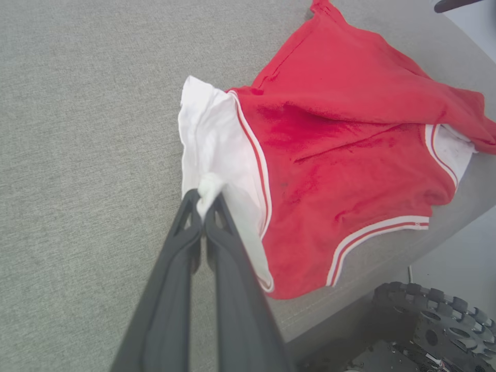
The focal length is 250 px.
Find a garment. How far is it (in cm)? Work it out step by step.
Location: (357, 136)
Edge pixels: (267, 64), (404, 229)
Apparent span = √((404 - 267)² + (229 - 64)²) = 214 px
Actual span ≈ 22.9 cm
Distance from the camera = focal length × actual span / apparent span = 250 × 22.9 / 214 = 26.8 cm
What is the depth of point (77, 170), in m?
0.21
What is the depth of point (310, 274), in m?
0.21
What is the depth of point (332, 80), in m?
0.29
